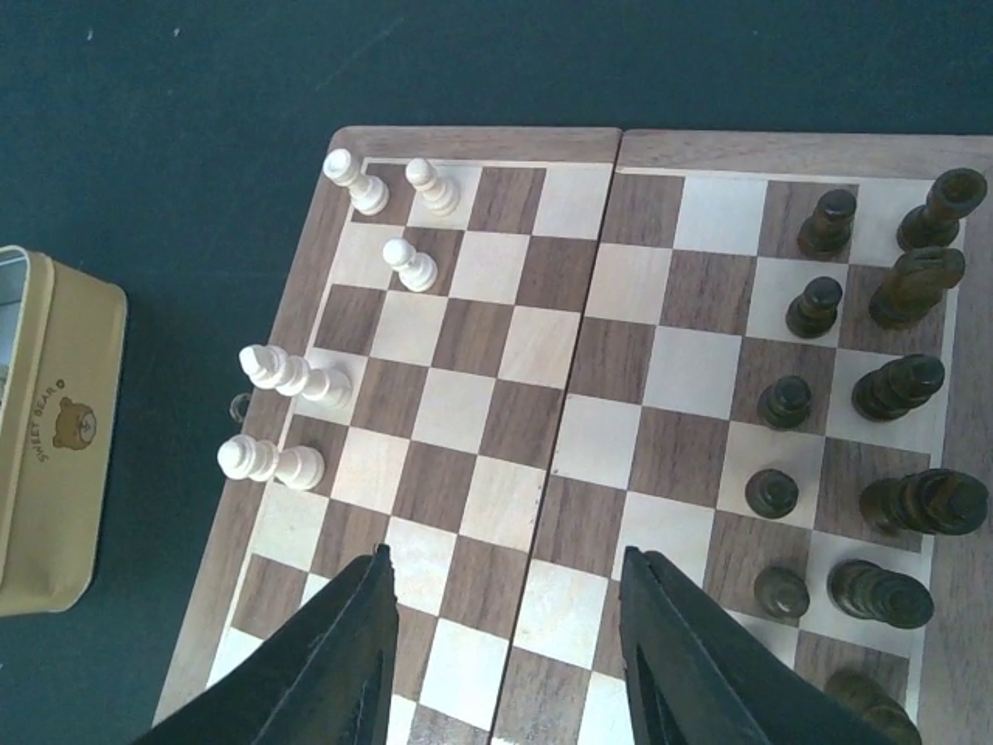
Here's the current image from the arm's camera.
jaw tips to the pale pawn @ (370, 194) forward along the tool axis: 20.4 cm
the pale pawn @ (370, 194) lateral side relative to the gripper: Left
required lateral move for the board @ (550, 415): Right
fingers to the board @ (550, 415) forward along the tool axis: 12.7 cm
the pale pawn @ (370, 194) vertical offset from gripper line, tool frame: Up 2.6 cm
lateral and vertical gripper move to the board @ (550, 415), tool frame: Right 1.7 cm, down 4.1 cm
